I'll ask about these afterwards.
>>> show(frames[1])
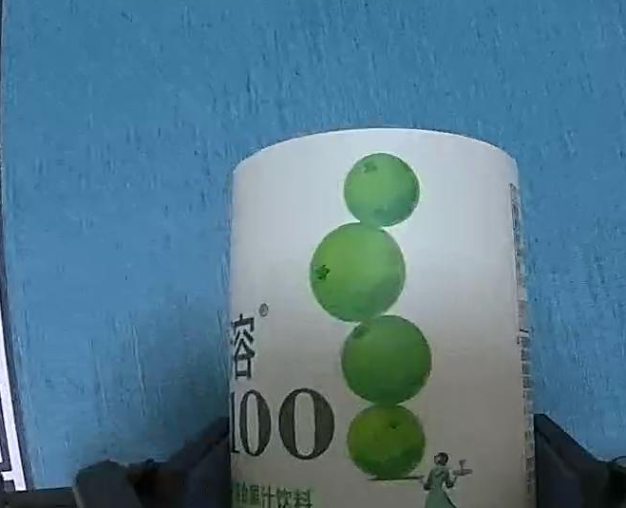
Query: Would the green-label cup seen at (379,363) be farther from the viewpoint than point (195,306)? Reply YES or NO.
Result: NO
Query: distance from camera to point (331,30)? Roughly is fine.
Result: 20 cm
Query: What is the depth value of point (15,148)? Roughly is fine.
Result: 18 cm
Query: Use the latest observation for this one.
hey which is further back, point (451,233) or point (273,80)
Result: Point (273,80)
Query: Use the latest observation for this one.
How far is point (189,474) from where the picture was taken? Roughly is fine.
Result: 11 cm
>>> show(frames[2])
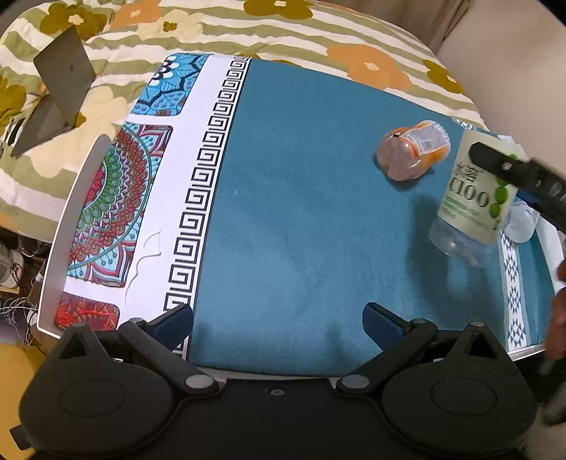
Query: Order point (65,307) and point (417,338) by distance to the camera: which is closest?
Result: Point (417,338)
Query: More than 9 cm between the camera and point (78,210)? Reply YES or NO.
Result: YES
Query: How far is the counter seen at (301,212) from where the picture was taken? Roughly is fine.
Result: 25 cm
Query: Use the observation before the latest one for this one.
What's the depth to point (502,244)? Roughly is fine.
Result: 12 cm
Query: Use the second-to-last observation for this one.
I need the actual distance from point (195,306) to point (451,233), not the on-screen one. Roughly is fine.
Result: 8 cm
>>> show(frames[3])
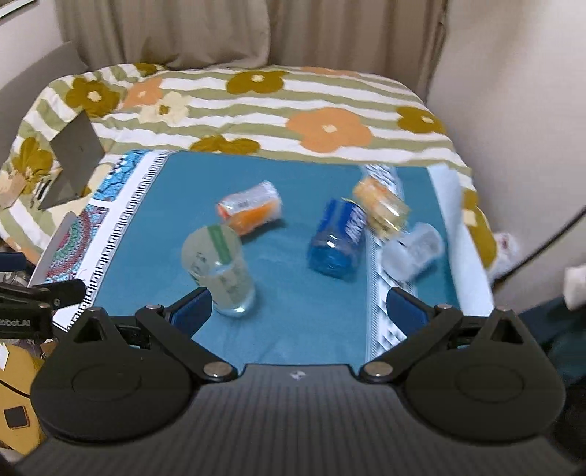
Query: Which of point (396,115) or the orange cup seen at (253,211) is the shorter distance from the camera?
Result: The orange cup seen at (253,211)
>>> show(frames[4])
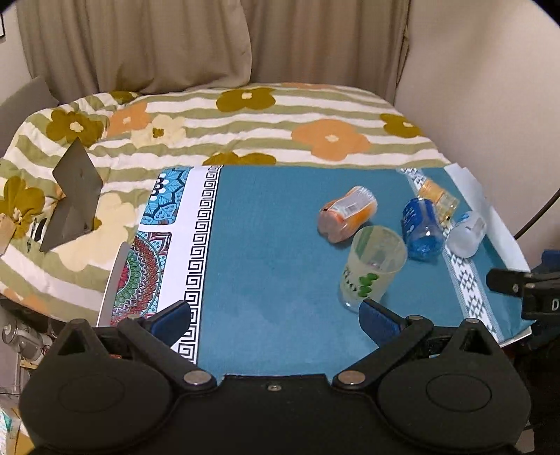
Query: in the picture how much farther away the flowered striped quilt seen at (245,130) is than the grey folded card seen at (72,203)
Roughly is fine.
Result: 39 cm
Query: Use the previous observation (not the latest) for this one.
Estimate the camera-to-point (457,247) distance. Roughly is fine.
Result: 35 cm
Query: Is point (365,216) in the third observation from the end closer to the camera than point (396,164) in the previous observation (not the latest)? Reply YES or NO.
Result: YES
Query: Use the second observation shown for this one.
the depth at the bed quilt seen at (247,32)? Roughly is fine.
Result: 64 cm
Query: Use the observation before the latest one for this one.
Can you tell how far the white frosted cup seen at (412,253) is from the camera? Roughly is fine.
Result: 33 cm
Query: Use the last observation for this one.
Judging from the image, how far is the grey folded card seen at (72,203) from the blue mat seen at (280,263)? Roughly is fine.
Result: 59 cm
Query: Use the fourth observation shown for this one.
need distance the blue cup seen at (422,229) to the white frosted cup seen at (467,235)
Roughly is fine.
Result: 10 cm
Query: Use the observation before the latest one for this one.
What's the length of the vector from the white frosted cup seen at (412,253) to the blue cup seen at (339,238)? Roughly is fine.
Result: 10 cm
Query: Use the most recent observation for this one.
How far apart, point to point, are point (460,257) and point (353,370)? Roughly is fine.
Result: 45 cm
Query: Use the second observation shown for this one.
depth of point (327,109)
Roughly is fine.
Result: 31 cm
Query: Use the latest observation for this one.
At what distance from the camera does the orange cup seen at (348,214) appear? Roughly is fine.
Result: 36 cm
